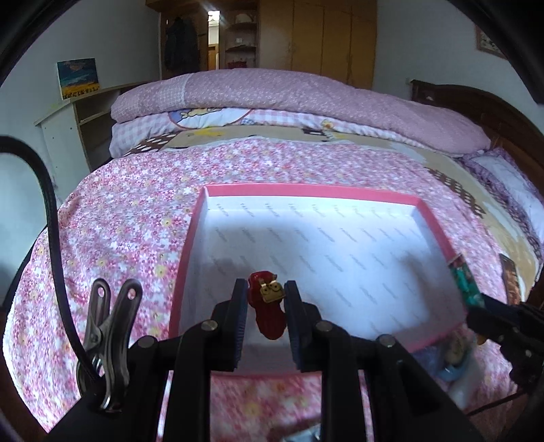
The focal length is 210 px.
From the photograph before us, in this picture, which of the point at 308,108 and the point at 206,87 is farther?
the point at 308,108

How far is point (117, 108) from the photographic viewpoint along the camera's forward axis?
508 mm

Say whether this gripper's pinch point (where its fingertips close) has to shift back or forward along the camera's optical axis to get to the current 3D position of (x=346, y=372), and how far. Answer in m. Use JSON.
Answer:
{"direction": "back", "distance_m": 0.078}

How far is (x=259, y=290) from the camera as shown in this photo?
0.12m

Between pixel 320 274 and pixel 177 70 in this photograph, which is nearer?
pixel 320 274

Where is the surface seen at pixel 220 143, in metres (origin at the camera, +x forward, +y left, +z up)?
(0.381, 0.085, 0.177)

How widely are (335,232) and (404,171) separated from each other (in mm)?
362

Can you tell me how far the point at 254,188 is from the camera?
0.21 meters

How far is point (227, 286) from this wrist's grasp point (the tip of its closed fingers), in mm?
50

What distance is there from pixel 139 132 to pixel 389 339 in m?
0.78

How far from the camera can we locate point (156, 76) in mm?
2117

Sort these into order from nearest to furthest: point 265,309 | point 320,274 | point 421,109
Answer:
point 265,309 < point 320,274 < point 421,109

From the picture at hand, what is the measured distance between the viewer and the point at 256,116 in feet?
1.97

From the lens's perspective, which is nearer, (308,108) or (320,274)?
(320,274)

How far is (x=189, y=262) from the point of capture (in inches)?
6.47

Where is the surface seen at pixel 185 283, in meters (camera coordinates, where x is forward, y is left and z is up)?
(0.150, 0.059, -0.039)

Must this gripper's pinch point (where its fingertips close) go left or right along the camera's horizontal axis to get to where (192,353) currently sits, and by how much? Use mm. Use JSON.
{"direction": "left", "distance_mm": 25}

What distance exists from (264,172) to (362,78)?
303.6cm

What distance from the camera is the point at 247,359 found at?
0.429 ft

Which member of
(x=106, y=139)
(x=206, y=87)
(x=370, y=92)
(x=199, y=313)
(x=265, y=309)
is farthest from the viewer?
(x=106, y=139)

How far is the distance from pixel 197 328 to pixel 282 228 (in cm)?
15.2

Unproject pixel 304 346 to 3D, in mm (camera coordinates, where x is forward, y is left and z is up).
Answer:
(70, -16, -44)

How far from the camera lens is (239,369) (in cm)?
12.6

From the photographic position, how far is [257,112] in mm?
595

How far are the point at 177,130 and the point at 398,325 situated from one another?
72.6 cm

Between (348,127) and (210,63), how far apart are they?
103.95 inches

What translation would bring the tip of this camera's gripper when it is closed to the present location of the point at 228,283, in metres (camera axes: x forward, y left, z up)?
(0.041, 0.029, -0.009)
